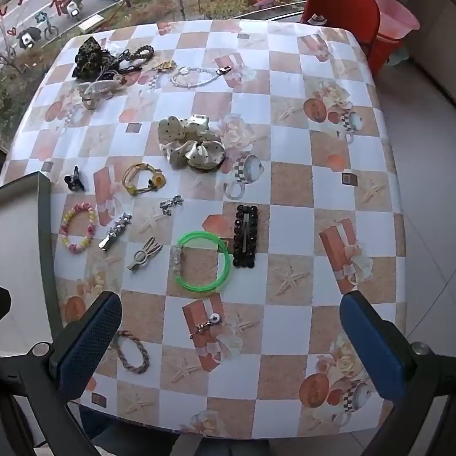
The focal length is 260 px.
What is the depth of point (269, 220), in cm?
34.4
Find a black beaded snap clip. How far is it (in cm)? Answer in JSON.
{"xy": [247, 215], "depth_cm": 34.1}
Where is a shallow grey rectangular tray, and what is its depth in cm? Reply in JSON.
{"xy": [10, 245], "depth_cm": 33.0}
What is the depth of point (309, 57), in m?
0.429
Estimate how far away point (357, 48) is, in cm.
43.5
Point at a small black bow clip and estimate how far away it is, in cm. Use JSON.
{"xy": [73, 182], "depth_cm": 35.2}
